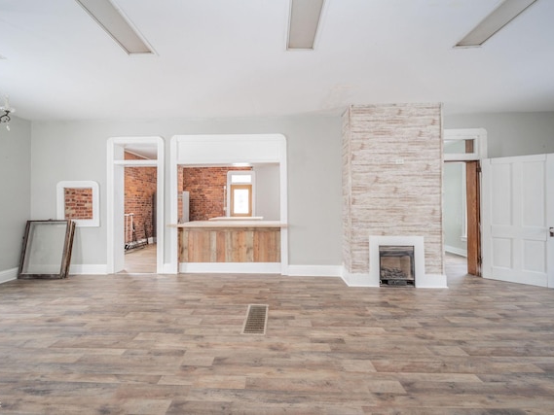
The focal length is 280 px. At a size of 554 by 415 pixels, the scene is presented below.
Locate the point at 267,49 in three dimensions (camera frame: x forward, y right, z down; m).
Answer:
(2.86, -0.10, -1.62)

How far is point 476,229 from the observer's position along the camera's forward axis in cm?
502

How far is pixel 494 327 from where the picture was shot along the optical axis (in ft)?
9.67

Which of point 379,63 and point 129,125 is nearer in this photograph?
point 379,63

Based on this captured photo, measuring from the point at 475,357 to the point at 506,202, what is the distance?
3455 mm

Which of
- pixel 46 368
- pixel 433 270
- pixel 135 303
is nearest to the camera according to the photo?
pixel 46 368

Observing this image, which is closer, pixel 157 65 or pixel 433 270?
pixel 157 65

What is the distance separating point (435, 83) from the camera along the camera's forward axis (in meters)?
3.76

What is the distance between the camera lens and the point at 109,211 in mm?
5056

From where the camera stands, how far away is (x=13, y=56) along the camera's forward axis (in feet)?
9.54

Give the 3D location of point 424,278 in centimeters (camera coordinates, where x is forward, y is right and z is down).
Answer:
(443, 229, 111)

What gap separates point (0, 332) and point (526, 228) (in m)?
6.98

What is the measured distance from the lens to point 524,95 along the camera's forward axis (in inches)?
169

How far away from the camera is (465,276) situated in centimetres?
505

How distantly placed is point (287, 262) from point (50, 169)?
4.75 m

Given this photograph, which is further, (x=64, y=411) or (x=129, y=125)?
(x=129, y=125)

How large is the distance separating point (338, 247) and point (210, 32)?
12.4 feet

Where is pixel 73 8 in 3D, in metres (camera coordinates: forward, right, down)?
(2.22, -1.66, -1.62)

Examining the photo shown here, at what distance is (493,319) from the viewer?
10.4ft

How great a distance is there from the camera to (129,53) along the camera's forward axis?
295cm

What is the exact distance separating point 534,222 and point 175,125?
617 cm

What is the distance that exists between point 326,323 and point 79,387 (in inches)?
86.4

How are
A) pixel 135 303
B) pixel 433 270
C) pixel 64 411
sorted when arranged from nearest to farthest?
pixel 64 411, pixel 135 303, pixel 433 270
